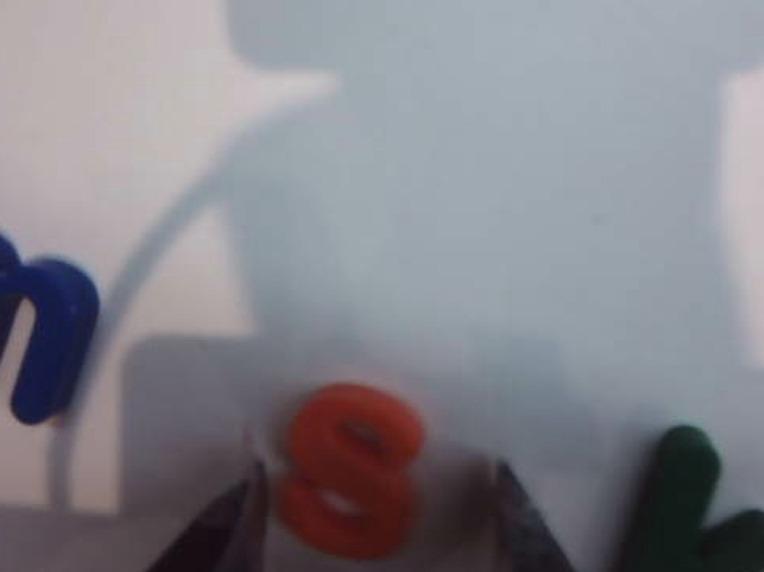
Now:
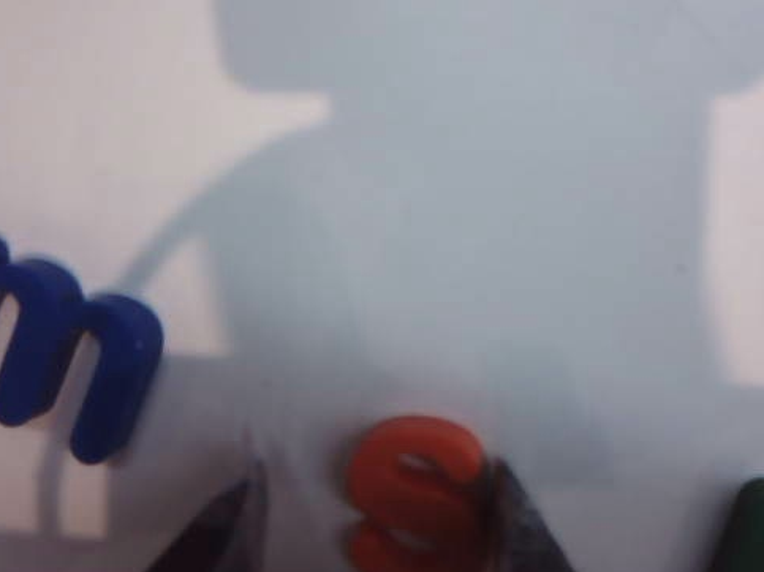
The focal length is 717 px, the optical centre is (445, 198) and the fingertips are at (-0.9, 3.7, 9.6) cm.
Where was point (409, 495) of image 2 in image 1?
[342, 459]
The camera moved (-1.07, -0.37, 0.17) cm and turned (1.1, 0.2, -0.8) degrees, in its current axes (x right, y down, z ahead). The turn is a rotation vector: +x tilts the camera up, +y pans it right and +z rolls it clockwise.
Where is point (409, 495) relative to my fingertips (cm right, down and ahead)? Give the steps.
Same point in image 1: (342, 459)
Lens distortion: small
With the camera's turn undone = (342, 459) rotated by (-1.1, -0.2, 0.8) degrees = (335, 473)
Disparity in x = 335 − 409 = -74 px
Pixels from centre = 335 − 445 = -110 px
Depth = (focal length × move right − pixels from centre × move ahead) / disparity = (717 × (-1.07) − (-110) × 0.17) / (-74) = (-767.19 − (-18.7)) / (-74) = -748.49 / (-74) = 10.1 cm
Right of the camera = (x − centre x) × depth / focal length = (409 − 445) × 10.1 / 717 = -0.5 cm
Down from the camera = (y − centre y) × depth / focal length = (495 − 198) × 10.1 / 717 = 4.2 cm
From the fingertips = (right, down, depth) − fingertips = (-0.5, 4.2, 10.1) − (-0.9, 3.7, 9.6) = (0.4, 0.5, 0.5) cm
Between the fingers? yes
